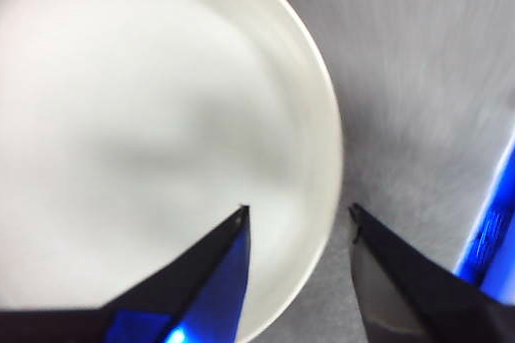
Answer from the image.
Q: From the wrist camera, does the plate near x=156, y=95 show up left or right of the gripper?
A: left
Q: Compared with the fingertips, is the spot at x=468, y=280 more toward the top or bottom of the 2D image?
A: bottom
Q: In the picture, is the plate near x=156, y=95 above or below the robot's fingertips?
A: above
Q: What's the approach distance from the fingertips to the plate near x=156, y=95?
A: 12.2 cm
